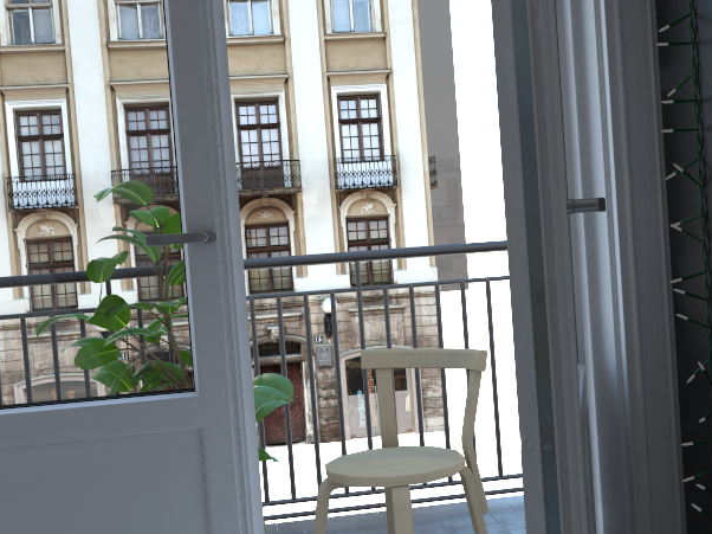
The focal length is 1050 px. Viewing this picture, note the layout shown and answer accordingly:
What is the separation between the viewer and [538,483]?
4.22 ft

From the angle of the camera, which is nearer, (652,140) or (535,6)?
(535,6)

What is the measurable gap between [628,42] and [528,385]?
0.68 m

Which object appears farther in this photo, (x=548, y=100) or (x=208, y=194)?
(x=208, y=194)

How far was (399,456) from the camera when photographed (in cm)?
288

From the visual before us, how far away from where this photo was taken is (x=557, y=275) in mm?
1250

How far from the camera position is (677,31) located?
5.20ft

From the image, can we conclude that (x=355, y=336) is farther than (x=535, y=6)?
Yes

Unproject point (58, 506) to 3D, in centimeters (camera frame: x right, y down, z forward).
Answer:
(-49, 39, 174)

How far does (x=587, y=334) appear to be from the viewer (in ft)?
6.04

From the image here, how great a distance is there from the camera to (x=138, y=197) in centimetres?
176

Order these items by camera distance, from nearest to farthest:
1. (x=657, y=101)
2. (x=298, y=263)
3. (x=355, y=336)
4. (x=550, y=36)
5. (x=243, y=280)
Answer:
(x=550, y=36) → (x=657, y=101) → (x=243, y=280) → (x=298, y=263) → (x=355, y=336)

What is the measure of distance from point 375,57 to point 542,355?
23505mm

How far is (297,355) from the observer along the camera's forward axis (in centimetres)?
2400

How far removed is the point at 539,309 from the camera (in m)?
1.26

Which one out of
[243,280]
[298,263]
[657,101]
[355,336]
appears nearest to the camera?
[657,101]

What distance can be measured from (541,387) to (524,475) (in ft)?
0.38

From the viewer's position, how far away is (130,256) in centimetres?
176

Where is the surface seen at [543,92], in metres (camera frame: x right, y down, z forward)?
(0.23, -0.21, 1.25)

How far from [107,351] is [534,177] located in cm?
84

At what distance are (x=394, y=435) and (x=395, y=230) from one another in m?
21.4

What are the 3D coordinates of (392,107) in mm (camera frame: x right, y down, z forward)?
(840, -3682, 24255)

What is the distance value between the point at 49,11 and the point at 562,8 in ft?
2.78
